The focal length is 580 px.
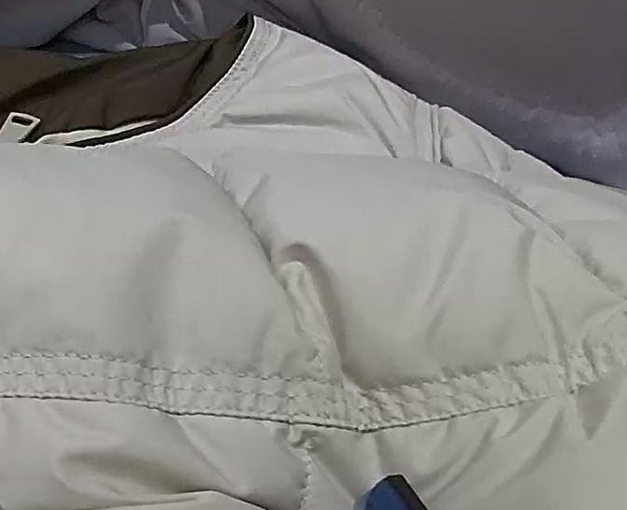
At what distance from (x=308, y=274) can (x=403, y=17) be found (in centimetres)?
17.8

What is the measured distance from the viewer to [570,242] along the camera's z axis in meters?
0.158

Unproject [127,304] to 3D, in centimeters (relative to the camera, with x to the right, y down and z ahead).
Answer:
(-3.5, 0.9, 10.5)

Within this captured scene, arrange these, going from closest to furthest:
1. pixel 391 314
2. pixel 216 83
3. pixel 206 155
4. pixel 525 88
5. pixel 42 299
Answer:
pixel 42 299, pixel 391 314, pixel 206 155, pixel 216 83, pixel 525 88

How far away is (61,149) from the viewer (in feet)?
0.442

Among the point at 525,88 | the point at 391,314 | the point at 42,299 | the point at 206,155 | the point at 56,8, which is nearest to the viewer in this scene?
the point at 42,299

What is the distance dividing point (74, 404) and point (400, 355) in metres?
0.066

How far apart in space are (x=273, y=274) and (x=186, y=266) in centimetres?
1.9

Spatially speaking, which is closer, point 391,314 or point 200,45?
point 391,314

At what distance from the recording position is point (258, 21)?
23.9cm

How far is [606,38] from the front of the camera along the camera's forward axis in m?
0.251

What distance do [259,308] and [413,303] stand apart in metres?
0.034

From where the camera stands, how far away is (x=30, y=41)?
0.806 feet

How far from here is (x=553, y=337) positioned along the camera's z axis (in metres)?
0.125

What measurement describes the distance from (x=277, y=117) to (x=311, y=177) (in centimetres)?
6.1

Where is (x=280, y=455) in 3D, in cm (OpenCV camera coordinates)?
(-0.5, 3.7, 10.3)

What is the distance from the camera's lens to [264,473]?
10.0 centimetres

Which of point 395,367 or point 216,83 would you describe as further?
point 216,83

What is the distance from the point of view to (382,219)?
0.141 meters

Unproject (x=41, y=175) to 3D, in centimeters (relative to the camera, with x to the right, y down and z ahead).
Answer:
(-6.1, -2.0, 12.1)

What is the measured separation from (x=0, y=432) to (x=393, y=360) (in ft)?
0.257

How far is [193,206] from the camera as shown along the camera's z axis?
127 millimetres

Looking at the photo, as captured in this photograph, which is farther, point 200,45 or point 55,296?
point 200,45
